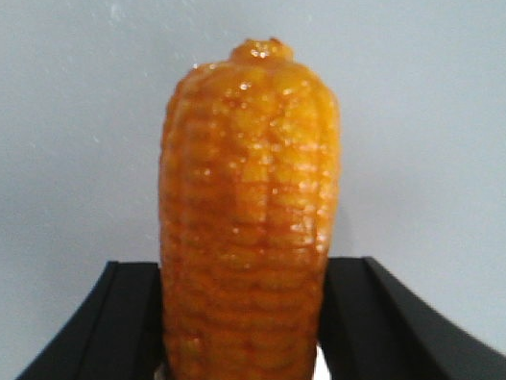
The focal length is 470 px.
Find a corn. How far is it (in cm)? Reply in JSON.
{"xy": [251, 227], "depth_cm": 9.2}
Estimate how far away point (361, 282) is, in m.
0.103
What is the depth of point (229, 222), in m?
0.093
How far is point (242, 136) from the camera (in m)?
0.091
